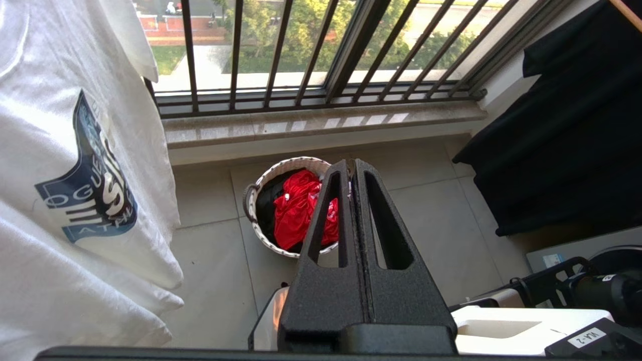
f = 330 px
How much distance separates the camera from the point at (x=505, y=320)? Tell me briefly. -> Roughly 39.5 centimetres.
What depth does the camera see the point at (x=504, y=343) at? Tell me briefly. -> I'd estimate 33.1 centimetres.
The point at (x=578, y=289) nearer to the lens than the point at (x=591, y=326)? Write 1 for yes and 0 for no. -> 0
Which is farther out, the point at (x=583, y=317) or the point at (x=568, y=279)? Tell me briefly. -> That would be the point at (x=568, y=279).
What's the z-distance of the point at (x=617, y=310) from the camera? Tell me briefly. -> 50.0 centimetres.
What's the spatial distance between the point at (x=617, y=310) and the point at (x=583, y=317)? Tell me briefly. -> roughly 27.0 centimetres
